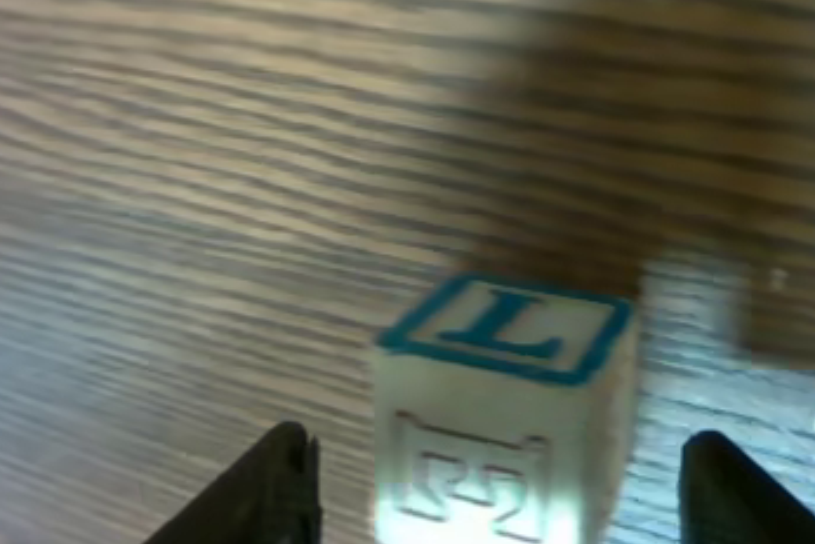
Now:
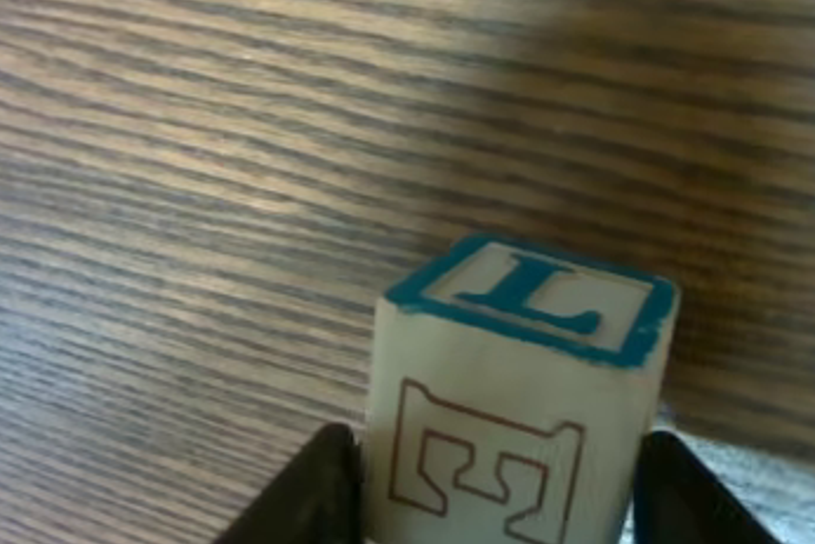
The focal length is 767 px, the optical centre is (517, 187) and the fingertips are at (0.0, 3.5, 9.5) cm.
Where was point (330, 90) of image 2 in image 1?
[314, 135]
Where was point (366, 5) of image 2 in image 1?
[340, 62]
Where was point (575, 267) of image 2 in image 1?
[547, 297]
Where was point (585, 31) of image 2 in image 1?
[522, 84]
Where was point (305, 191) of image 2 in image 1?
[296, 222]
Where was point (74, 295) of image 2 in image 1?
[104, 313]
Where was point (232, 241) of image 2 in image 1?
[234, 265]
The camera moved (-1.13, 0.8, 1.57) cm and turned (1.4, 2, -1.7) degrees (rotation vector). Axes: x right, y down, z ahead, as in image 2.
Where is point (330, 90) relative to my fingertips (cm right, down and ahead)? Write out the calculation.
Match in image 1: (314, 135)
Lens distortion: small
Without the rotation = (314, 135) rotated by (-1.4, -2, 1.7) degrees = (287, 147)
Shift in y = 147 - 90 = 57 px
Pixels from centre = 147 - 187 = -40 px
Depth = (focal length * move down - pixels from centre * move ahead) / shift = (767 * 0.8 - (-40) * 1.57) / 57 = (613.6 - (-62.8)) / 57 = 676.4 / 57 = 11.9 cm
Right of the camera = (x - centre x) * depth / focal length = (330 - 517) * 11.9 / 767 = -2.9 cm
Down from the camera = (y - centre y) * depth / focal length = (90 - 187) * 11.9 / 767 = -1.5 cm
From the fingertips = (right, down, depth) - fingertips = (-2.9, -1.5, 11.9) - (0.0, 3.5, 9.5) = (-2.9, -5.0, 2.4) cm
Would closing now pinch that exact spot? no
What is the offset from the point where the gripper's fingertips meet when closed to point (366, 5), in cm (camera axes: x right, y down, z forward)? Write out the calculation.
Match in image 1: (340, 62)
Lens distortion: small
Without the rotation = (340, 62) rotated by (-1.4, -2, 1.7) degrees = (316, 75)
Shift in y = 75 - 5 = 70 px
Pixels from centre = 75 - 187 = -112 px
Depth = (focal length * move down - pixels from centre * move ahead) / shift = (767 * 0.8 - (-112) * 1.57) / 70 = (613.6 - (-175.84)) / 70 = 789.44 / 70 = 11.3 cm
Right of the camera = (x - centre x) * depth / focal length = (366 - 517) * 11.3 / 767 = -2.2 cm
Down from the camera = (y - centre y) * depth / focal length = (5 - 187) * 11.3 / 767 = -2.7 cm
From the fingertips = (right, down, depth) - fingertips = (-2.2, -2.7, 11.3) - (0.0, 3.5, 9.5) = (-2.2, -6.2, 1.8) cm
Would closing now pinch that exact spot? no
